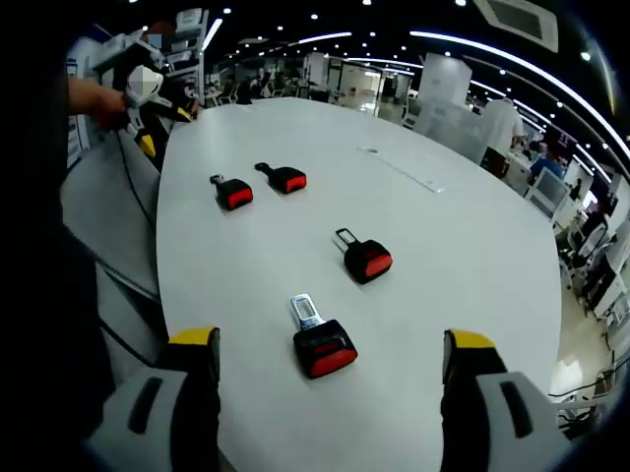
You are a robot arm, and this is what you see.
### camera to the spot at (289, 263) longer than camera to the spot at (358, 407)? Reply YES or NO.
YES

### How much deeper does the spot at (456, 226) sit in the image than the spot at (170, 240)? A rough figure will do.
0.09 m

### Checking: how far is the spot at (436, 307) from my camera right now? A rough figure will do.
0.23 m

### Now find how far the spot at (358, 407) is from the spot at (382, 295). A rough figure will do.
0.14 m

### The spot at (186, 207) is how far from the spot at (436, 307)? A rough figure will do.
0.44 m

### How far into the scene is the spot at (186, 207), counting from the camera? A rough figure will do.
0.33 m

### What distance separates the spot at (289, 263) from the spot at (456, 226)? A rough figure will do.
0.33 m

